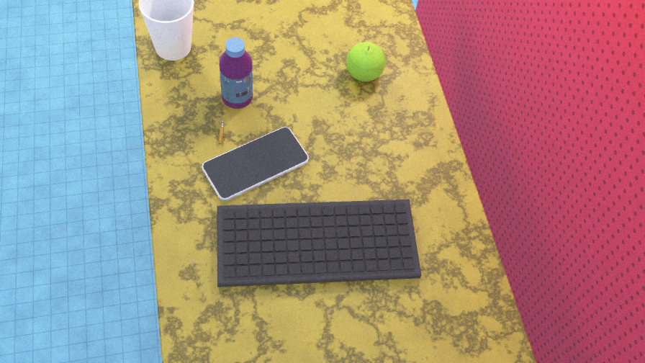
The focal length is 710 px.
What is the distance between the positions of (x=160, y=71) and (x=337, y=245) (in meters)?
0.446

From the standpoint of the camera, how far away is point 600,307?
1.356 meters

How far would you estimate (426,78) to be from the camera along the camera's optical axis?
126.7 cm

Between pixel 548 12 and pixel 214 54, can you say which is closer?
pixel 214 54

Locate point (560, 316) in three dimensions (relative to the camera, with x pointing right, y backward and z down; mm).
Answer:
(508, -1519, 288)

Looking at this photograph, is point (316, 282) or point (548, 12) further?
point (548, 12)

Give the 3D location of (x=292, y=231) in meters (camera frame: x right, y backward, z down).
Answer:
(-0.045, -1.073, 0.076)

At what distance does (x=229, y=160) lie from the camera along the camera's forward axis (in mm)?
1139

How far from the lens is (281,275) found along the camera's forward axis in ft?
3.409

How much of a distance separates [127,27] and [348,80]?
44.72 inches

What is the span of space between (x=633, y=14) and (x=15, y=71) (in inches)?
64.56

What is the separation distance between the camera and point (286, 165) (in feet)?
3.748

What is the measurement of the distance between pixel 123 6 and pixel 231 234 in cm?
137.1

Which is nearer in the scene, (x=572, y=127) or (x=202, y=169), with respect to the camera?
(x=202, y=169)

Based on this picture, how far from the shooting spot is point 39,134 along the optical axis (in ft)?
6.340

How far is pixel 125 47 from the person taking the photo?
6.913 feet

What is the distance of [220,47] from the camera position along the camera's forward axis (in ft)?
4.156
